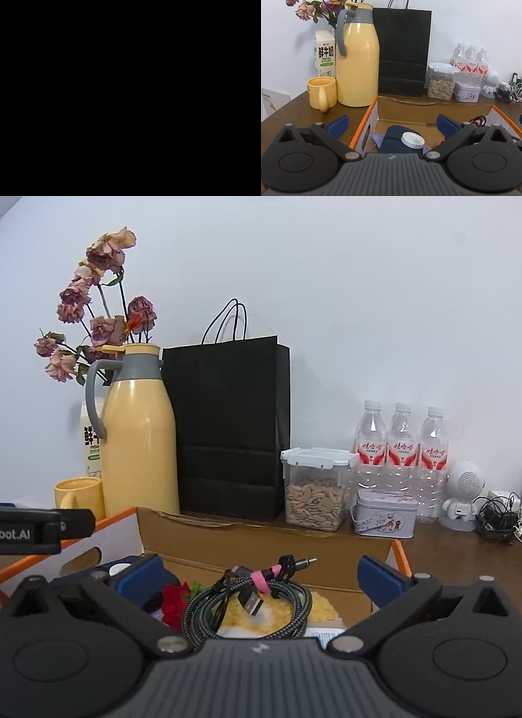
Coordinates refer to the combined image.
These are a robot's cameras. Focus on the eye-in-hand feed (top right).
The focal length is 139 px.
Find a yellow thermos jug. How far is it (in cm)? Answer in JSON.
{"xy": [358, 61], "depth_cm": 37.7}
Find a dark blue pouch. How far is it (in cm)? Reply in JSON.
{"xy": [394, 138], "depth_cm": 22.0}
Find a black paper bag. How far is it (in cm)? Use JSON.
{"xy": [403, 50], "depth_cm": 49.8}
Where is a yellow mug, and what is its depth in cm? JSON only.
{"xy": [321, 92], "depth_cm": 33.3}
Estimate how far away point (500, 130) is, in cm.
7.2
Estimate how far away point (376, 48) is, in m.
0.404
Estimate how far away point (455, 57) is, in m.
0.567
